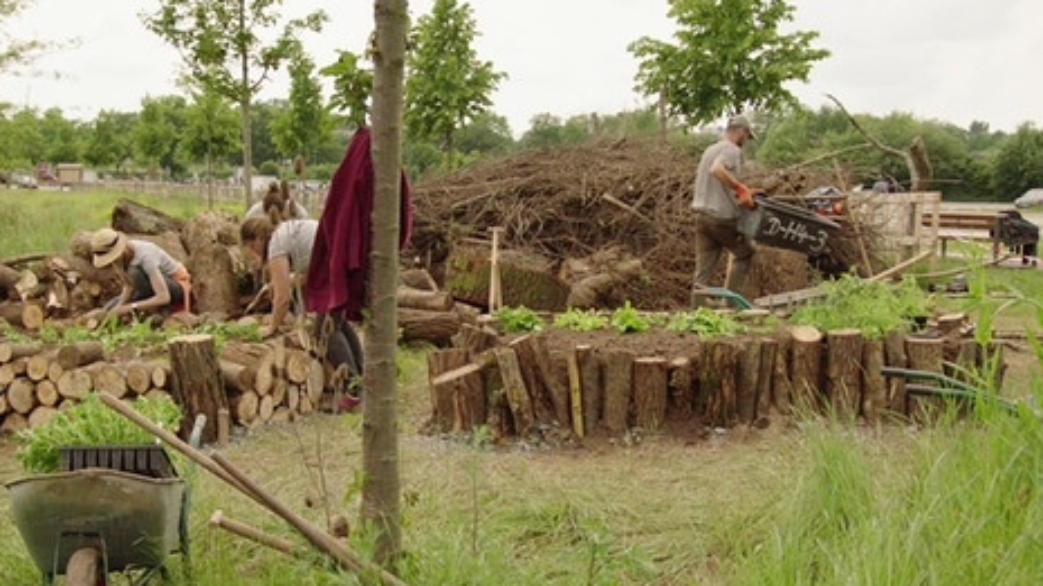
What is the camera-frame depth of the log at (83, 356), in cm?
615.2
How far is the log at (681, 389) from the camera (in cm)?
564.8
